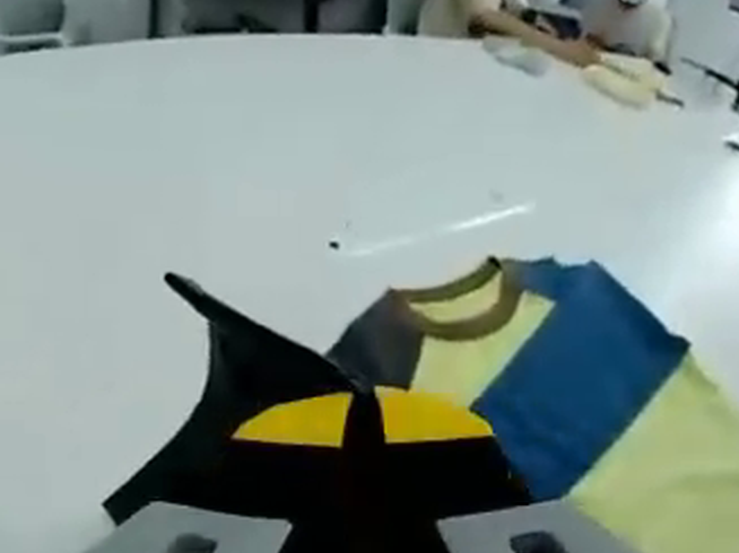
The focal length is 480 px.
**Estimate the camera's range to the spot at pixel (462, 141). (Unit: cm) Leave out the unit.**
63.3

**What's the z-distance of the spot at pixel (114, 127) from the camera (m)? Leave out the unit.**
0.485

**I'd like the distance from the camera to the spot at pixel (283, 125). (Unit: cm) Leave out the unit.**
56.6

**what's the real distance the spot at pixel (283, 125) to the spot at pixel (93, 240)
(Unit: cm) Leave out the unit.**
29.4

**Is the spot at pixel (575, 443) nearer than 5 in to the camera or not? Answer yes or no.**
no

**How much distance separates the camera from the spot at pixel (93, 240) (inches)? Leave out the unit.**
14.0

